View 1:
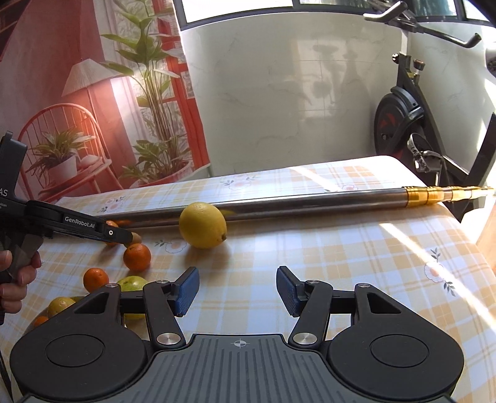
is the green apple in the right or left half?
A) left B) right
A)
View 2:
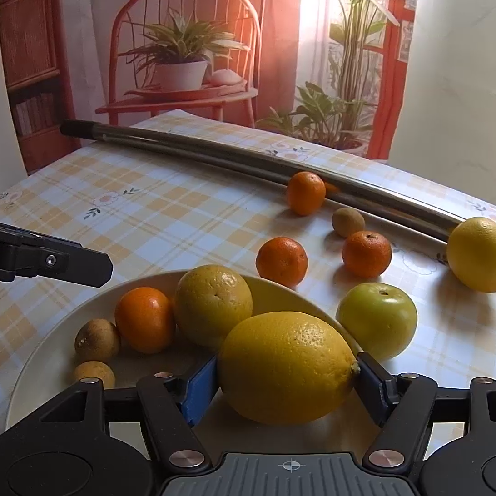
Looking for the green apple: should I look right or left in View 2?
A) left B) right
B)
